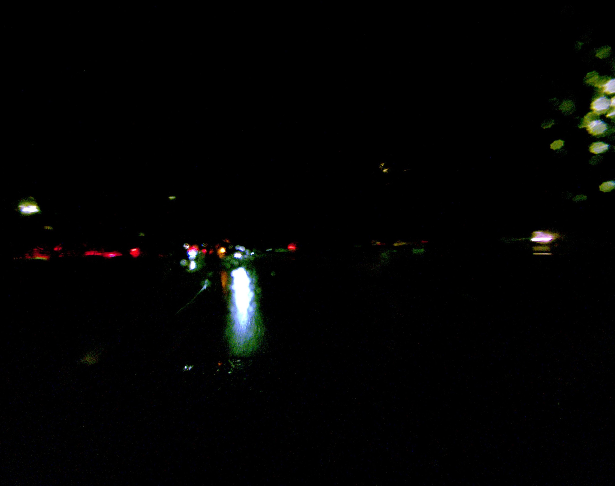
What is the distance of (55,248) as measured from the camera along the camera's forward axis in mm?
6651

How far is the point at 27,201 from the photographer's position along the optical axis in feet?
20.9

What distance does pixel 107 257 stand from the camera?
29.0 ft

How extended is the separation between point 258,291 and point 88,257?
271 inches

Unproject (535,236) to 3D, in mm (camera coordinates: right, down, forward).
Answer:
(29086, -1178, 27732)

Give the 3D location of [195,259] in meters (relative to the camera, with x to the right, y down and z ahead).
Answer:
(-14.07, 1.77, 26.91)

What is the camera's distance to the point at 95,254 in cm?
808

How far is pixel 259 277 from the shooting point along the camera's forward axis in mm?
10594

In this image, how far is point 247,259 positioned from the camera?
1607 centimetres

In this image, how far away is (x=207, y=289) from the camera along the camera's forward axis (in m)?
8.34

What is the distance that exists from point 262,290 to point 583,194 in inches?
2152

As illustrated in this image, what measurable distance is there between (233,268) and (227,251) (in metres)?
1.73

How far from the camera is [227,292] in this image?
7.71 m

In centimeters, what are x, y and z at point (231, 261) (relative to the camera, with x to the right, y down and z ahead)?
(-563, 115, 1578)

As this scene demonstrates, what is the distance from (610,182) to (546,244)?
874 inches

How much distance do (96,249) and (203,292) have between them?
170 inches

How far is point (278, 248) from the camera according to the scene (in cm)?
3336
